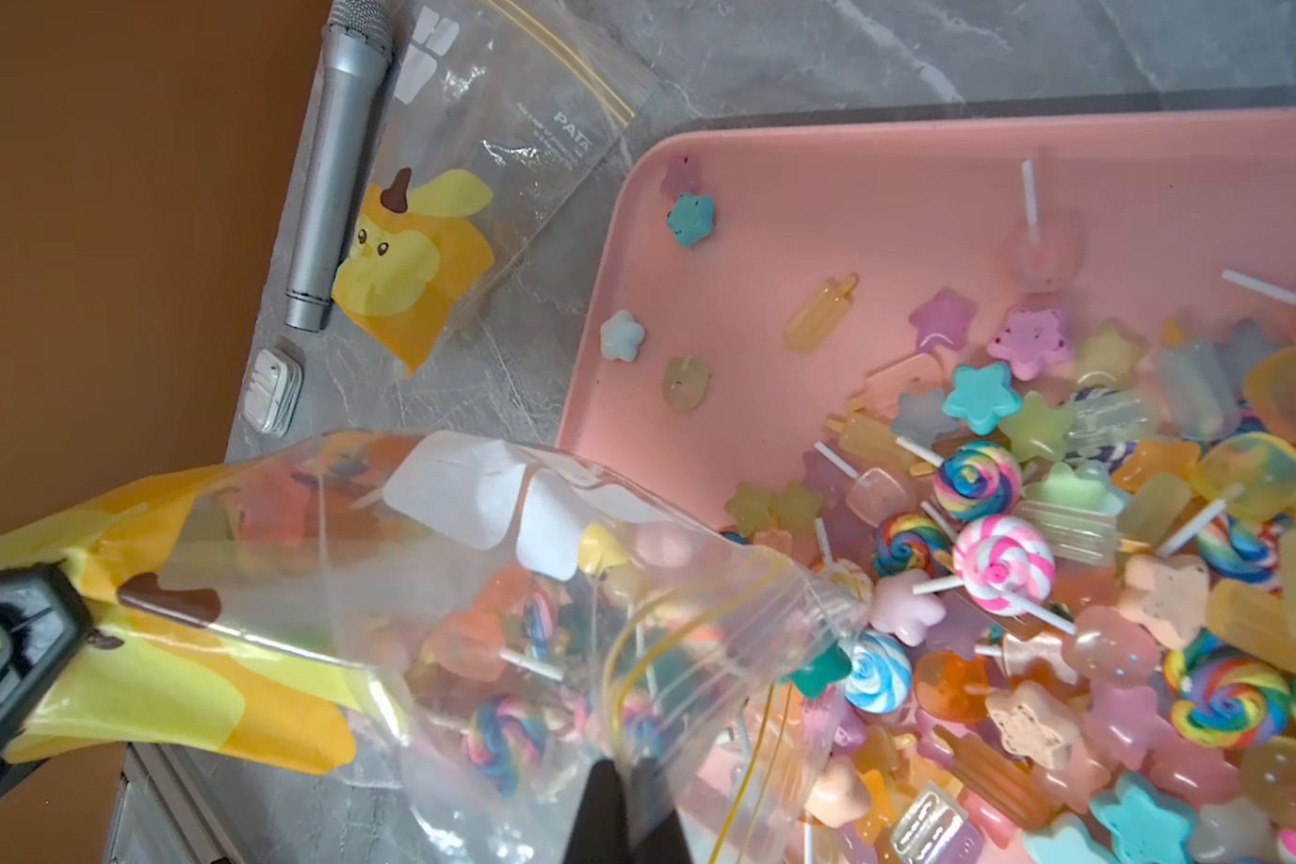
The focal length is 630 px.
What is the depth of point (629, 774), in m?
0.087
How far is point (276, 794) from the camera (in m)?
0.461
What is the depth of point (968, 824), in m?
0.211
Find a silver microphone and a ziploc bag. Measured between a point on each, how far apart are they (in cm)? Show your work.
Silver microphone: at (355, 40), depth ≈ 45.9 cm
Ziploc bag: at (518, 95), depth ≈ 34.9 cm
Difference across the image ≈ 16.5 cm
Depth difference = 45.9 - 34.9 = 11.0 cm
Straight-line distance = sqrt(difference across the image^2 + depth difference^2) = sqrt(16.5^2 + 11.0^2) = 19.8 cm
